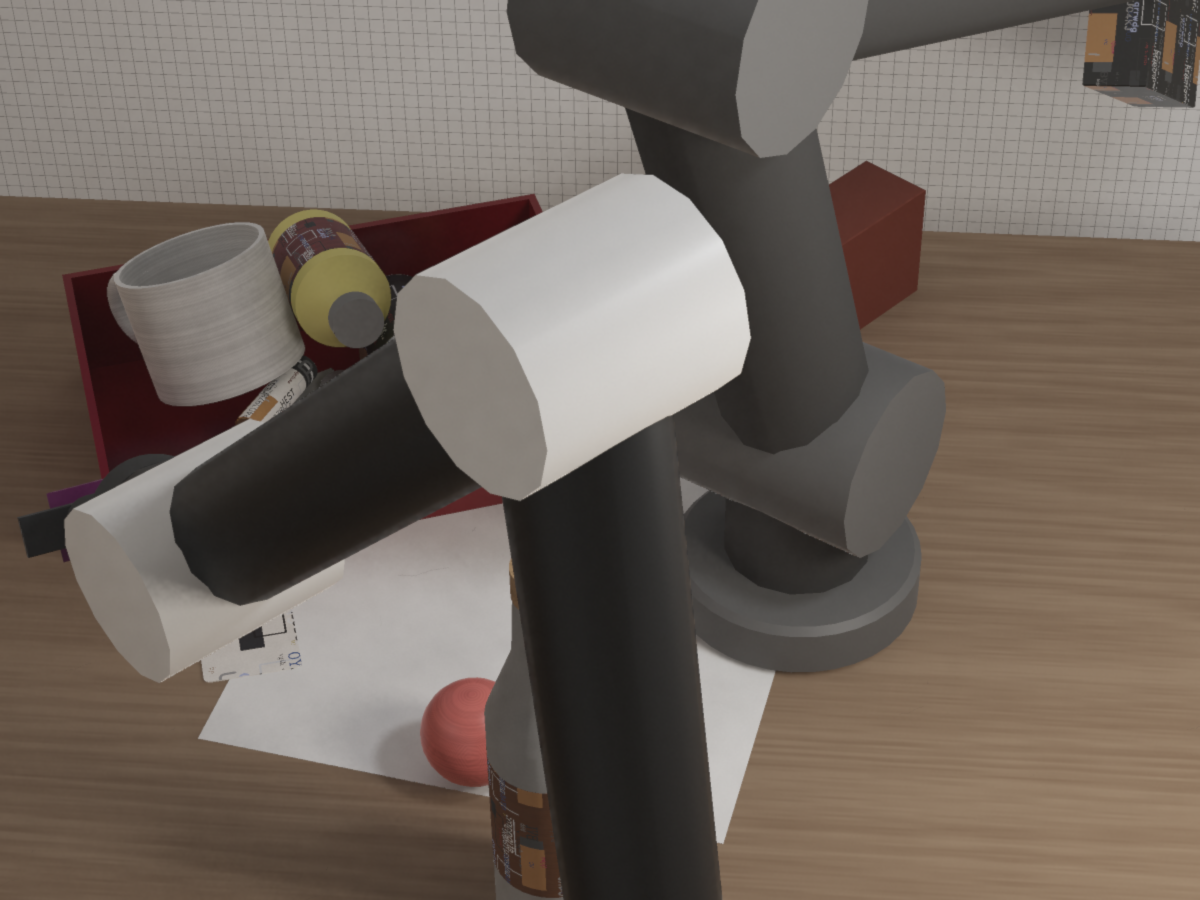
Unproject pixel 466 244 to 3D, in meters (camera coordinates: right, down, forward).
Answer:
(-0.085, -0.132, 1.566)

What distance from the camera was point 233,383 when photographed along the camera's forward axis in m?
1.414

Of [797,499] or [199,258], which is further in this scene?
[199,258]

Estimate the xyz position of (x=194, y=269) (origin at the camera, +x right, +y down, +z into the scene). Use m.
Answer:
(-0.245, -0.109, 1.476)

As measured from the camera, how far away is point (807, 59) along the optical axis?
3.341 ft

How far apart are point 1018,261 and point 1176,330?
0.119m

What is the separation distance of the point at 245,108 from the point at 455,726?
766mm

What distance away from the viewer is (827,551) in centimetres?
131.9

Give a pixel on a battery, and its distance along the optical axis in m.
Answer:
(280, 392), 1.425 m

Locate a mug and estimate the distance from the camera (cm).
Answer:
[208,314], 139.6 cm

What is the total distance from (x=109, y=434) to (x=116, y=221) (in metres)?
0.232

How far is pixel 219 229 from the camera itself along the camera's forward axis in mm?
1465

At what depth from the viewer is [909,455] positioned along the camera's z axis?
1297 millimetres

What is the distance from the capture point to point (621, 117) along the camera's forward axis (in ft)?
6.049

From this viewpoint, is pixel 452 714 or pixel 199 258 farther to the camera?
pixel 199 258

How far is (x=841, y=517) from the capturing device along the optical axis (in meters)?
1.253

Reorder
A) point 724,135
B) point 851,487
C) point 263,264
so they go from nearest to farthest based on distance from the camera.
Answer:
point 724,135 < point 851,487 < point 263,264

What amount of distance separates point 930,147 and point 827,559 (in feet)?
1.976

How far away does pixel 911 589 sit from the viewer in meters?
1.345
